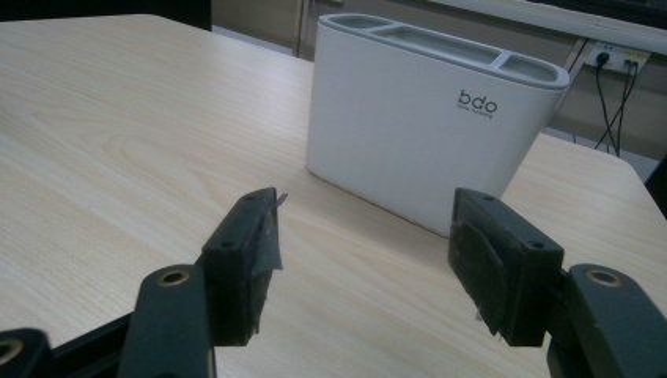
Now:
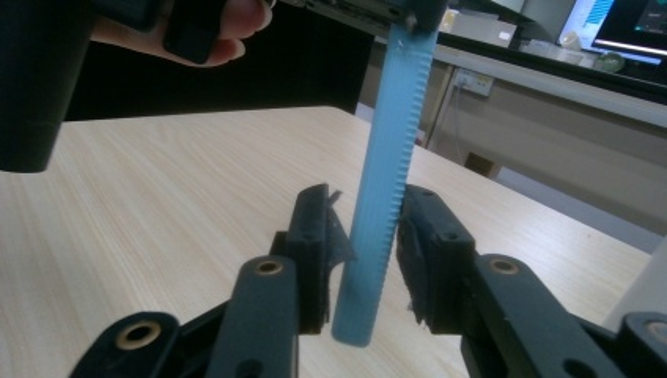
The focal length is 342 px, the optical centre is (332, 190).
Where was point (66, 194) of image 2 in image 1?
out of view
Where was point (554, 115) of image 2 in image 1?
[400, 14]
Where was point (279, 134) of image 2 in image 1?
[71, 39]
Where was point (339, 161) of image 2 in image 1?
[141, 56]
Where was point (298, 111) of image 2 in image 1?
[103, 19]
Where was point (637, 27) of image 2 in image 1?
out of view
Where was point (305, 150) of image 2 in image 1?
[103, 50]
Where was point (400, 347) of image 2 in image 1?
[160, 170]
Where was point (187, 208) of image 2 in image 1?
out of view
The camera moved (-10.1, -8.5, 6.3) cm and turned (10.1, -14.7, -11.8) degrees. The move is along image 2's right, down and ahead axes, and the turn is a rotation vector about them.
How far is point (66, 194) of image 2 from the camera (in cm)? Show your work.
In image 1: out of view, so can't triangulate
Depth by eye ≈ 27.5 cm
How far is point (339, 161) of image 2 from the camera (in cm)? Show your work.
In image 1: (141, 56)
Lens distortion: small
With the camera's turn undone = (141, 56) rotated by (-10.1, 14.7, 11.8) degrees = (271, 108)
Shift in x = 271 − 339 = -68 px
Pixels from centre = 271 − 332 = -61 px
Depth = (focal length × move right − pixels from centre × move ahead) ÷ shift = (342 × (-10.1) − (-61) × 6.3) ÷ (-68) = (-3454.2 − (-384.3)) ÷ (-68) = -3069.9 ÷ (-68) = 45.1 cm
